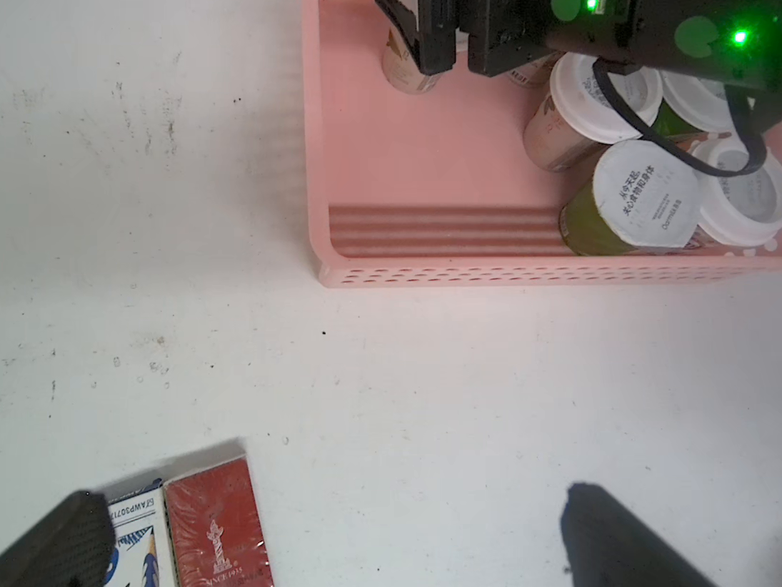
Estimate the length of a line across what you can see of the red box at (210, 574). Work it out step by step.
True size ≈ 4.7 cm
Edge pixels: (178, 580), (269, 564)
Size in the image = √((269 - 178)² + (580 - 564)²) = 92 px
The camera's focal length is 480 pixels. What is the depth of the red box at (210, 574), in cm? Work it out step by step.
Depth = focal length · true size / size in the image = 480 · 4.7 / 92 = 24.5 cm
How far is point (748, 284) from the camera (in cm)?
38.6
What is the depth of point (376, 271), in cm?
28.8
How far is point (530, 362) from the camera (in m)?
0.34
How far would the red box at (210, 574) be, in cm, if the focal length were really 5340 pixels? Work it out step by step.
Depth = focal length · true size / size in the image = 5340 · 4.7 / 92 = 272.8 cm
